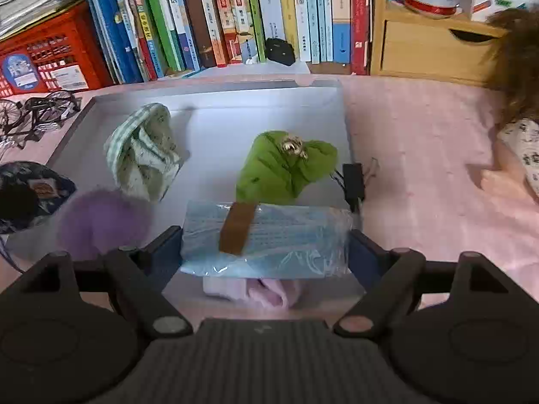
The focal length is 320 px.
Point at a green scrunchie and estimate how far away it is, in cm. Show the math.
Pixel: (280, 166)
Edge pixels: (245, 162), (317, 180)
Apparent span = sqrt((317 - 245)^2 + (180 - 162)^2) = 74 px
Real span: about 4.6 cm
Depth = focal length * real span / apparent span = 320 * 4.6 / 74 = 19.9 cm
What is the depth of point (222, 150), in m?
0.308
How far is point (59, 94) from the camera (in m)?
0.409
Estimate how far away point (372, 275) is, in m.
0.103
